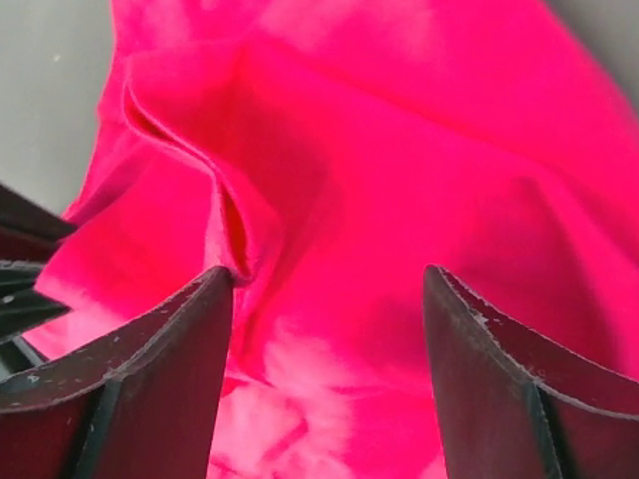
Of the spot at pixel (491, 33) and the spot at pixel (30, 270), the one in front from the camera's view is the spot at pixel (491, 33).
The range from the camera to the spot at pixel (378, 388) is 170 mm.
Of the two, the spot at pixel (57, 203) and the spot at pixel (523, 300), the farther is the spot at pixel (57, 203).
In the real scene, the spot at pixel (299, 72) and the spot at pixel (491, 33) are separated by 61 mm, point to point.
The distance from the camera to the spot at pixel (299, 72) is 179 mm.
The z-distance from the camera to the spot at pixel (135, 165) is 235 mm.
As the crow flies, the spot at pixel (57, 203) to the spot at pixel (30, 270) is 109 mm.
The estimated distance from the spot at pixel (135, 165) to the spot at pixel (523, 300) is 163 mm.
